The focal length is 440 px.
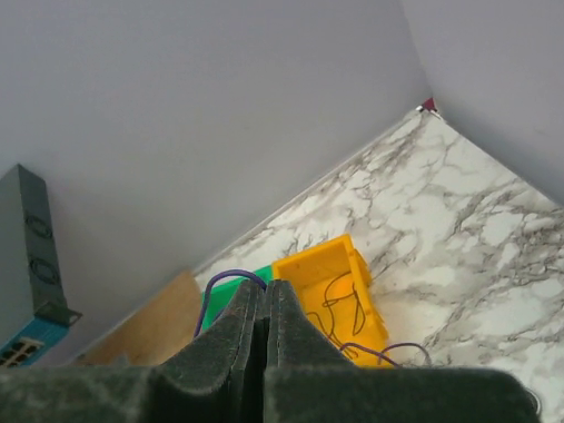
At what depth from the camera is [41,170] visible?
618 millimetres

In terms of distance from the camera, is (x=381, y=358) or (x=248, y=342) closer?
(x=248, y=342)

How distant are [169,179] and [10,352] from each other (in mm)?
345

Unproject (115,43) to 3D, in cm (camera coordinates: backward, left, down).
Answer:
(-55.9, 21.0, -21.0)

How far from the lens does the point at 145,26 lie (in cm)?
55.8

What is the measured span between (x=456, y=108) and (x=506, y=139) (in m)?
0.117

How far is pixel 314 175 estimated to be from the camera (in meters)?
0.794

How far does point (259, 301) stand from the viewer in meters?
0.119

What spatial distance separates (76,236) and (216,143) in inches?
10.65

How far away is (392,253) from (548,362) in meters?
0.240

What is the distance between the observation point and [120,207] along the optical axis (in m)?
0.695

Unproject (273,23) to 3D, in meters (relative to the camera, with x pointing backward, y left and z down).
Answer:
(-0.612, 0.012, -0.257)

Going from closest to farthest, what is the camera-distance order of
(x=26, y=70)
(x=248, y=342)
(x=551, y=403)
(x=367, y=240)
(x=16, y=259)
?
(x=248, y=342) < (x=551, y=403) < (x=16, y=259) < (x=26, y=70) < (x=367, y=240)

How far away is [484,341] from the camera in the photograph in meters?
0.501

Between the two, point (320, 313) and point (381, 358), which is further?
point (320, 313)

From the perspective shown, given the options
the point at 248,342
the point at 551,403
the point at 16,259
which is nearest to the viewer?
the point at 248,342

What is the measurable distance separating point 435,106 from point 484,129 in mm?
135

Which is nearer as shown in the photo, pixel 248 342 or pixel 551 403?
pixel 248 342

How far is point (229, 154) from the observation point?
2.327ft

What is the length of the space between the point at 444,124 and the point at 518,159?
14.7cm

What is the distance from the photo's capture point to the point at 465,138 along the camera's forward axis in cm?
68.8

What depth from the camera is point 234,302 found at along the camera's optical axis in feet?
0.387

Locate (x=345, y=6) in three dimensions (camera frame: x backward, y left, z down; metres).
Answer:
(-0.633, -0.090, -0.292)
